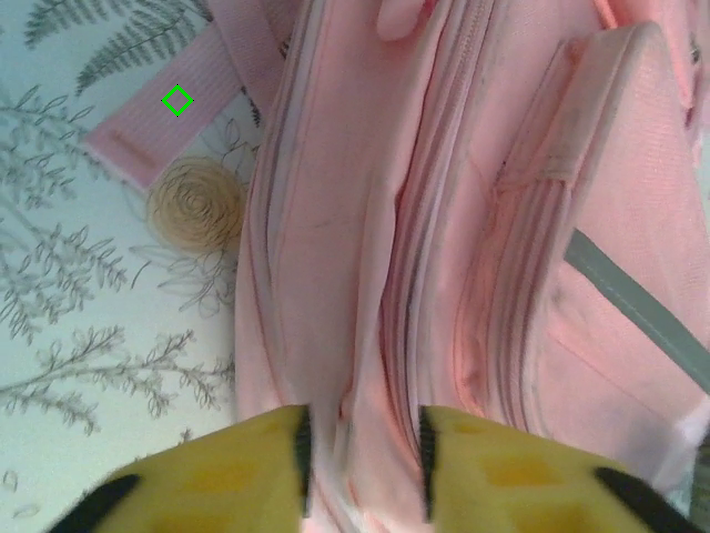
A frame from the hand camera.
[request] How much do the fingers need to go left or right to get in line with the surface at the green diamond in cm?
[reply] left by 7.4 centimetres
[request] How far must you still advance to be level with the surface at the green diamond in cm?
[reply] approx. 11.3 centimetres
